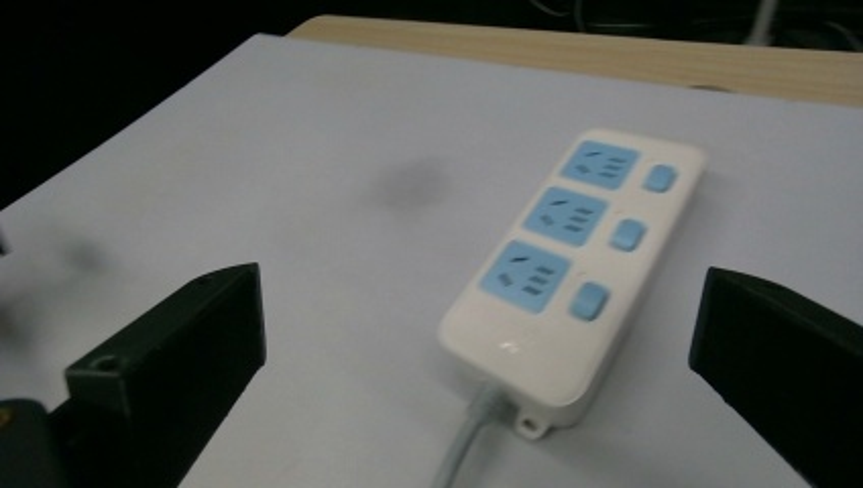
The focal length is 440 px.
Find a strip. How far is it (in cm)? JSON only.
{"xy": [574, 257], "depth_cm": 21.1}
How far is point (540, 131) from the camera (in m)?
0.320
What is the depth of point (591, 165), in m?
0.247
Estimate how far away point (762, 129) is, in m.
0.269
